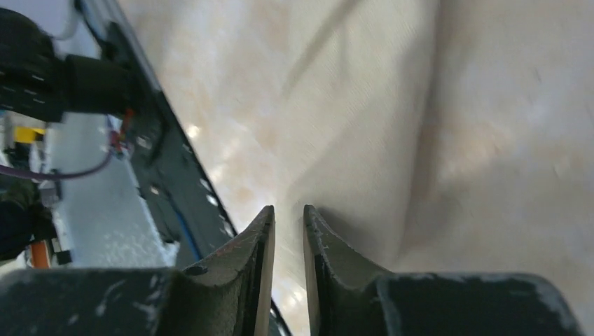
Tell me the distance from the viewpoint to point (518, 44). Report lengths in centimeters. about 12.1 centimeters
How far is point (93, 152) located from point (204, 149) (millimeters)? about 328 millimeters
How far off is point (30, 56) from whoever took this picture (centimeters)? about 26.5 centimeters
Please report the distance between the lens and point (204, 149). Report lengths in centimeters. about 27.9 centimeters
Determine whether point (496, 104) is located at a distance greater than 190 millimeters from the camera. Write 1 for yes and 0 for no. 0
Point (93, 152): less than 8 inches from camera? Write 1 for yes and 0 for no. 0
